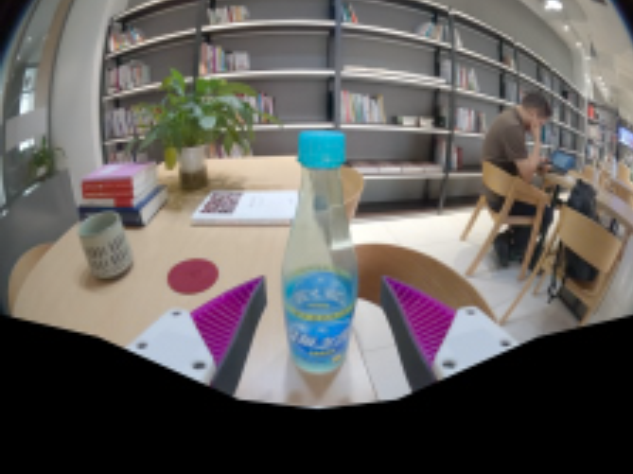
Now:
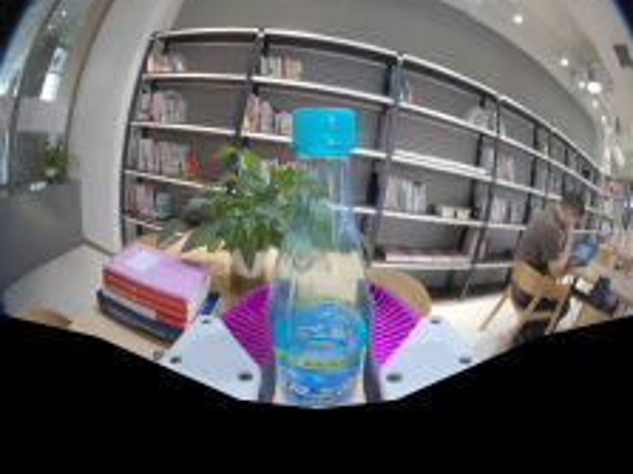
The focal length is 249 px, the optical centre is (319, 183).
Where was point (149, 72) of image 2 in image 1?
[111, 51]
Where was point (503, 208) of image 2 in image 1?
[472, 118]
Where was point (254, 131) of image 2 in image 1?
[210, 74]
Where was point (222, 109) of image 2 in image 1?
[180, 63]
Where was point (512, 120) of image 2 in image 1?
[470, 34]
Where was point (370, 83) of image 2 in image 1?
[315, 12]
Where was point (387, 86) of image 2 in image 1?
[332, 12]
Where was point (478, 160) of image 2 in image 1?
[437, 72]
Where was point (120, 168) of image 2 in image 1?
[100, 142]
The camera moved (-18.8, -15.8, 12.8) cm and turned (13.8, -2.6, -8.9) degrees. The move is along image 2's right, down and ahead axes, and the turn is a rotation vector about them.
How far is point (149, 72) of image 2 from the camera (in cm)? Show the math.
Match in image 1: (111, 51)
Lens distortion: too large to triangulate
Depth by eye: about 162.3 cm
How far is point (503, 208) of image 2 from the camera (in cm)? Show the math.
Match in image 1: (472, 118)
Lens distortion: too large to triangulate
Depth by eye: about 201.4 cm
